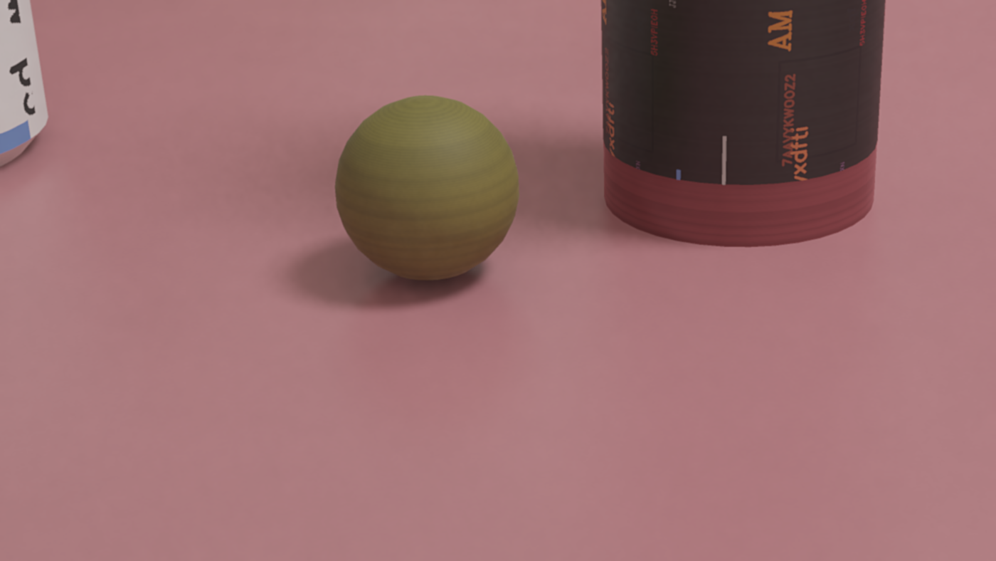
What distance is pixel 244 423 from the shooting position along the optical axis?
310 mm

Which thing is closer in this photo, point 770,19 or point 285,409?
point 285,409

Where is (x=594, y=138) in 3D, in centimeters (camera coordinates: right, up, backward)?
(2.6, 3.8, -44.6)

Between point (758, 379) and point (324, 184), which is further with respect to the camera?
point (324, 184)

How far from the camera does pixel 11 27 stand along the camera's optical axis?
43.2cm

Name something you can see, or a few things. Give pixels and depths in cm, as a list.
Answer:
- ball [427, 187]: 34.2 cm

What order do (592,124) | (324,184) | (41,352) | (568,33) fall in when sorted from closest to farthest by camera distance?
(41,352), (324,184), (592,124), (568,33)

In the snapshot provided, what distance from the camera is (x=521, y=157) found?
1.426 feet

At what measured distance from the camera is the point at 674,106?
36.8 cm

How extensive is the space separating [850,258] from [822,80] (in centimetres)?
3.9

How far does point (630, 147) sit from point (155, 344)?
4.57 inches

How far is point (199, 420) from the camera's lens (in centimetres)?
31.2

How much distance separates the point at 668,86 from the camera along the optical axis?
367 millimetres

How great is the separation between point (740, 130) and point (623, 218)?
0.132ft

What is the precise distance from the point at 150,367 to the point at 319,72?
0.640 feet

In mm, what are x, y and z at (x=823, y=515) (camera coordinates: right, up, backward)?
(53, -39, -274)

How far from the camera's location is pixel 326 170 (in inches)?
17.00

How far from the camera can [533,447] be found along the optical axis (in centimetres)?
29.8
